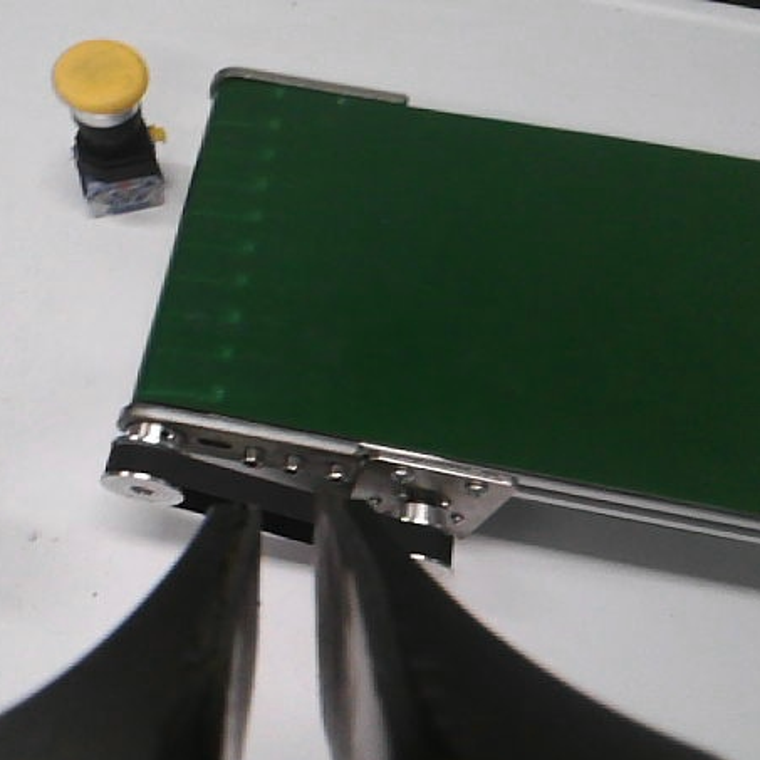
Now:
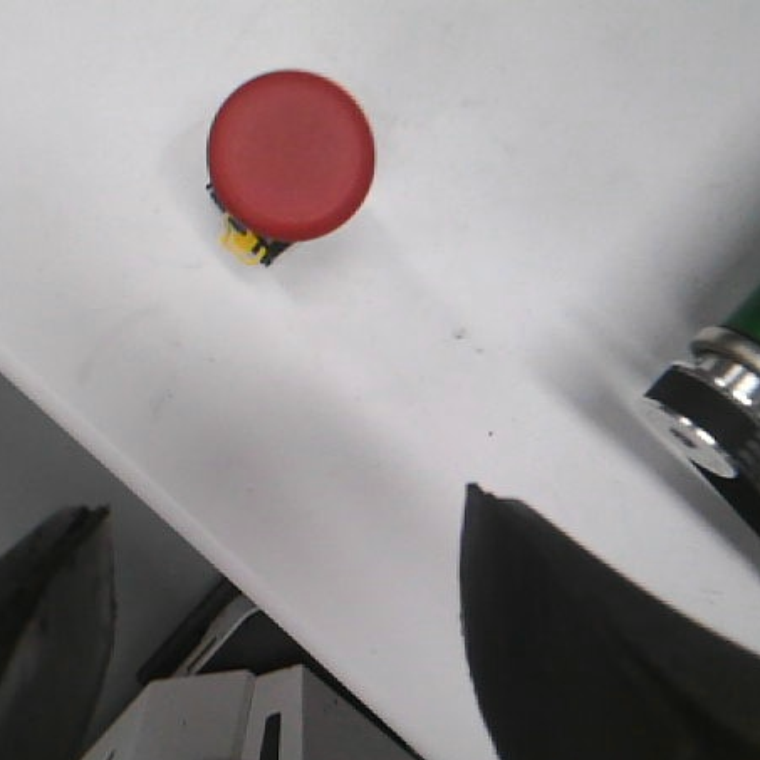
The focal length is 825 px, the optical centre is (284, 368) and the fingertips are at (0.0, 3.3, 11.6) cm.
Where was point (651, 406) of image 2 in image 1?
[107, 478]
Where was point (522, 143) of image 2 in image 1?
[15, 391]
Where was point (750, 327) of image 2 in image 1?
[142, 397]
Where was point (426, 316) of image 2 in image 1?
[1, 538]
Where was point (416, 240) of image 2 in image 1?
out of view
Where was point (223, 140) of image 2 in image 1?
out of view
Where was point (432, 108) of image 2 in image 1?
out of view
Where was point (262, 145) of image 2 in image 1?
out of view
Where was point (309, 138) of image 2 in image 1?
out of view
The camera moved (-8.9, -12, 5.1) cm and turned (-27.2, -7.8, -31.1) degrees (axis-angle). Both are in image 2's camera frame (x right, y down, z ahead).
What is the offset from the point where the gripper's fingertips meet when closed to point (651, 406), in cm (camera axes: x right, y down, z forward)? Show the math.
Same point in image 1: (107, 478)
Lens distortion: small
Corrected for the turn = (107, 478) rotated by (27.2, 7.8, 31.1) degrees = (287, 10)
Disparity in y = 10 - 406 = -396 px
Pixels from centre = 10 - 368 = -358 px
Depth = (focal length * move down - pixels from centre * move ahead) / disparity = (825 * (-12) - (-358) * 5.1) / (-396) = (-9900 - (-1825.8)) / (-396) = -8074.2 / (-396) = 20.4 cm
Right of the camera = (x - centre x) * depth / focal length = (651 - 284) * 20.4 / 825 = 9.1 cm
Down from the camera = (y - centre y) * depth / focal length = (406 - 368) * 20.4 / 825 = 0.9 cm
From the fingertips = (right, down, depth) - fingertips = (9.1, 0.9, 20.4) - (0.0, 3.3, 11.6) = (9.1, -2.4, 8.8) cm
Between the fingers? no
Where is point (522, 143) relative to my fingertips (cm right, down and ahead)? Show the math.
Same point in image 1: (15, 391)
Lens distortion: small
Corrected for the turn = (15, 391) rotated by (27.2, 7.8, 31.1) degrees = (245, -137)
Disparity in y = -137 - 143 = -280 px
Pixels from centre = -137 - 368 = -505 px
Depth = (focal length * move down - pixels from centre * move ahead) / disparity = (825 * (-12) - (-505) * 5.1) / (-280) = (-9900 - (-2575.5)) / (-280) = -7324.5 / (-280) = 26.2 cm
Right of the camera = (x - centre x) * depth / focal length = (522 - 284) * 26.2 / 825 = 7.6 cm
Down from the camera = (y - centre y) * depth / focal length = (143 - 368) * 26.2 / 825 = -7.1 cm
From the fingertips = (right, down, depth) - fingertips = (7.6, -7.1, 26.2) - (0.0, 3.3, 11.6) = (7.6, -10.4, 14.6) cm
Between the fingers? no
